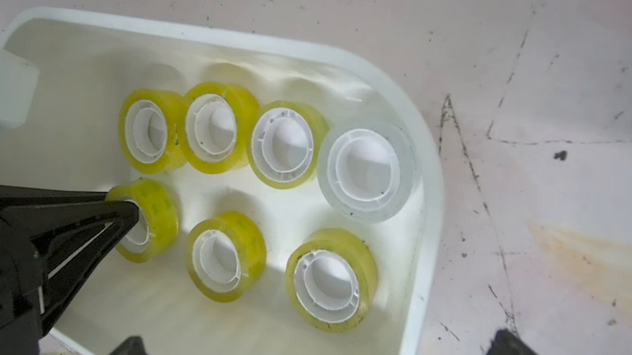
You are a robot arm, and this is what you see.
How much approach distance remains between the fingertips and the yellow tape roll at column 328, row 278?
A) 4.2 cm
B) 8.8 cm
B)
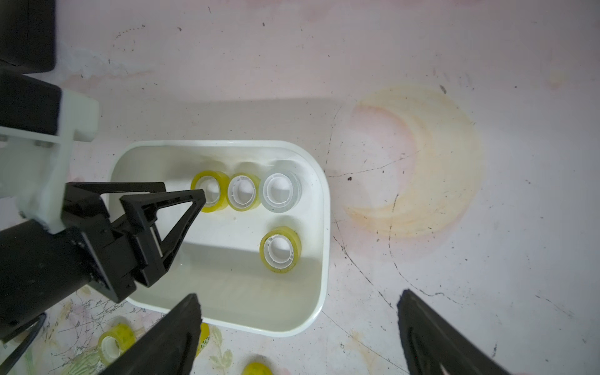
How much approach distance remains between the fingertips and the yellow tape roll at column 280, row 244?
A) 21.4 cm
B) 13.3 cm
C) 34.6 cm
B)
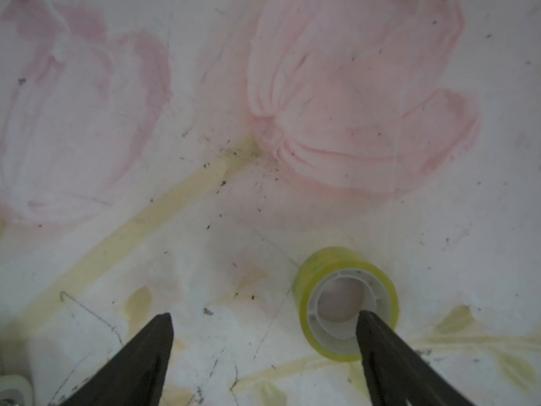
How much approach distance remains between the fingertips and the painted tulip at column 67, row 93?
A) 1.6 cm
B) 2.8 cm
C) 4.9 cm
C)
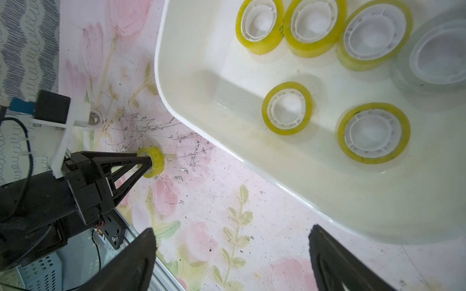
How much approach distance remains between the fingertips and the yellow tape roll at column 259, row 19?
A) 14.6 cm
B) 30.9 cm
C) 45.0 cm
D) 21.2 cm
A)
